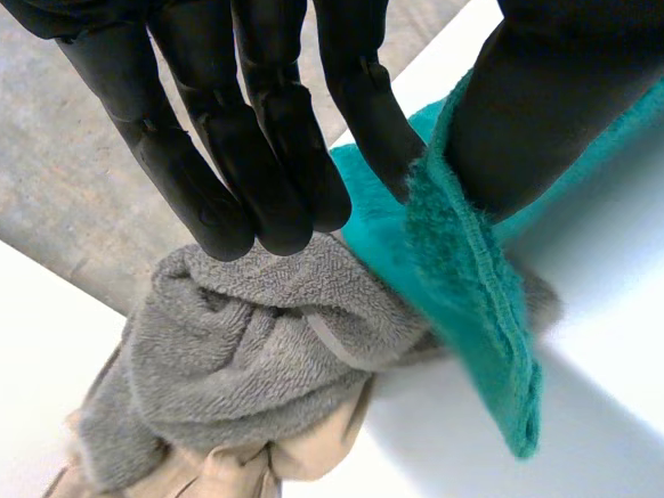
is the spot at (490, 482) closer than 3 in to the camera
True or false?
False
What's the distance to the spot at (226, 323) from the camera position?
10.3 in
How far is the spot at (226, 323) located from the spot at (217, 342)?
0.5 in
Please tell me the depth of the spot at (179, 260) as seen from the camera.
10.8 in
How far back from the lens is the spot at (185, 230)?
23.7 in
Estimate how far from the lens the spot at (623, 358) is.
7.2 in
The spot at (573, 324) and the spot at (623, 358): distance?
1.0 in
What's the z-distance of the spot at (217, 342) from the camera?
10.2 in
